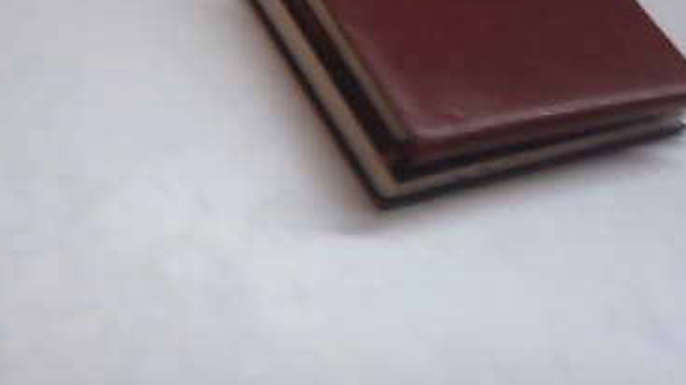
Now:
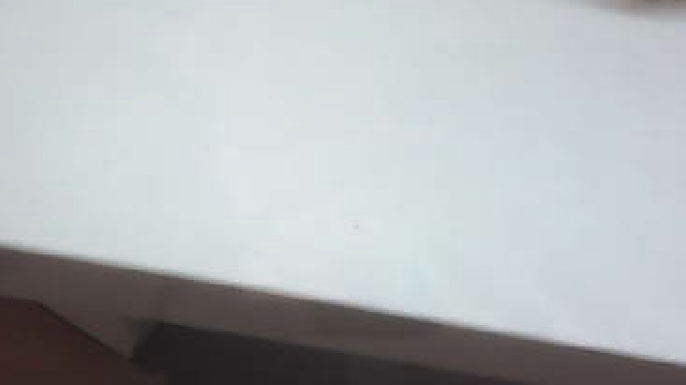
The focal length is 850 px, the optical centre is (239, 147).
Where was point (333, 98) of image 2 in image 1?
[82, 381]
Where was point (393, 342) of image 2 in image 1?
out of view
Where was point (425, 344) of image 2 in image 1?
out of view
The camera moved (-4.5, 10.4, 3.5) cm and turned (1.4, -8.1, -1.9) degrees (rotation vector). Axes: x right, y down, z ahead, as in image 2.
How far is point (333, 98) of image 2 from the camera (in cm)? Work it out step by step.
Same point in image 1: (82, 381)
Lens distortion: small
Without the rotation = (82, 381) rotated by (-1.4, 8.1, 1.9) degrees = (195, 396)
Parallax in y = 396 − 98 = 298 px
Pixels from centre = 396 − 147 = 249 px
Depth = (focal length × move down − pixels from centre × move ahead) / parallax = (850 × 10.4 − 249 × 3.5) / 298 = (8840 − 871.5) / 298 = 7968.5 / 298 = 26.7 cm
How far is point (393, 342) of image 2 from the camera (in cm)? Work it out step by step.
Same point in image 1: out of view, so can't triangulate
Depth by eye ≈ 23.0 cm
